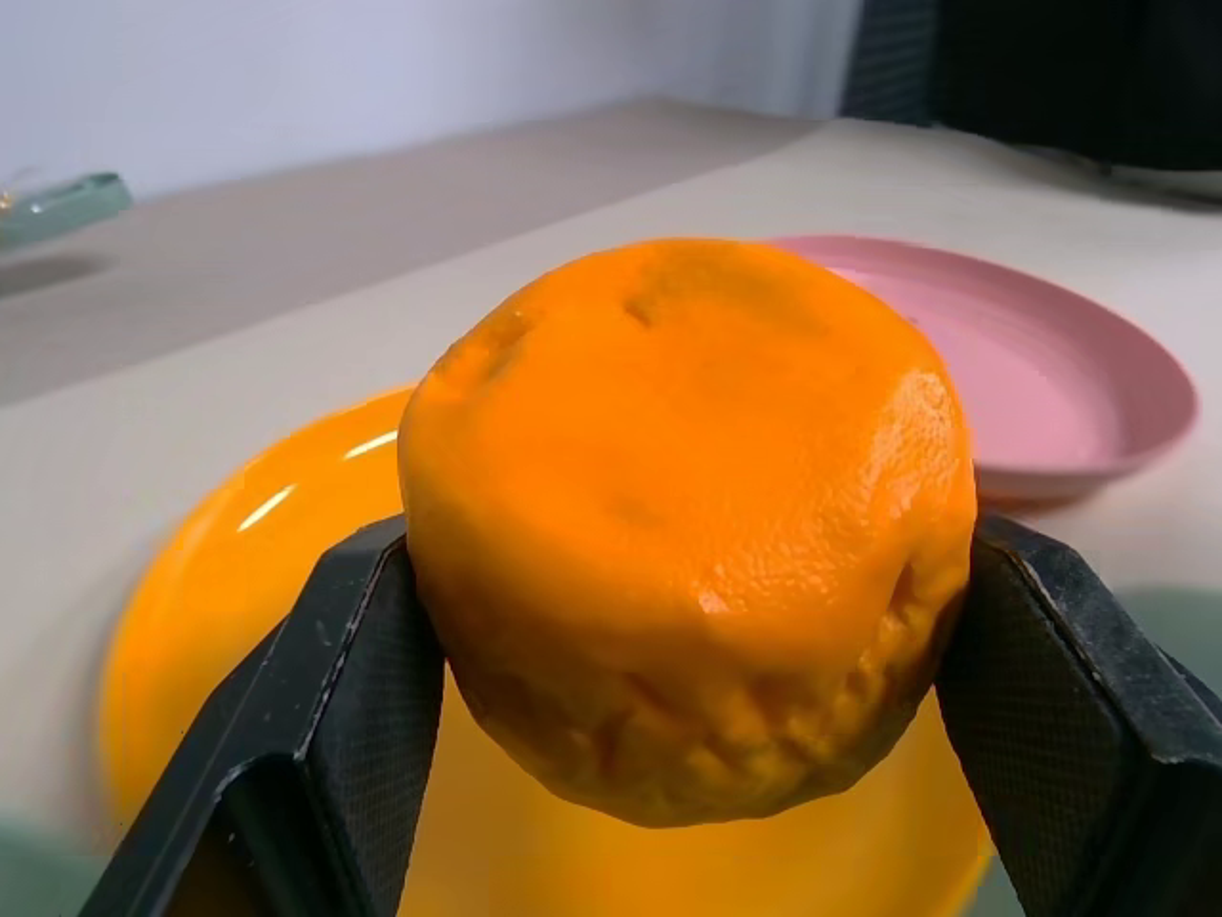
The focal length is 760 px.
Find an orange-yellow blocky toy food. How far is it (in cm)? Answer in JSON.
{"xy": [690, 491], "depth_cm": 7.1}
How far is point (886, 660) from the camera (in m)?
0.075
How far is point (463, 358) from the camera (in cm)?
8.8
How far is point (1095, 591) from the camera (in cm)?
7.0
